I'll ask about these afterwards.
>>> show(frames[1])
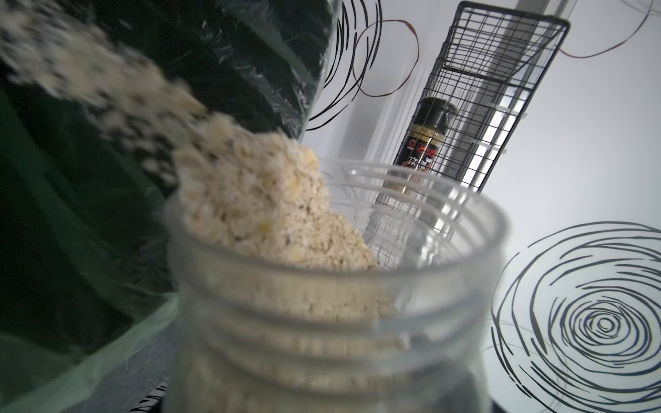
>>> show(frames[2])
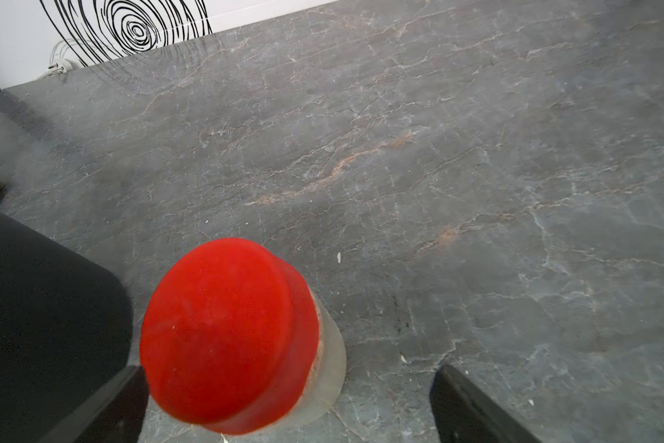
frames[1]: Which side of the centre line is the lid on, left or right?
right

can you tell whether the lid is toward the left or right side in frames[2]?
left

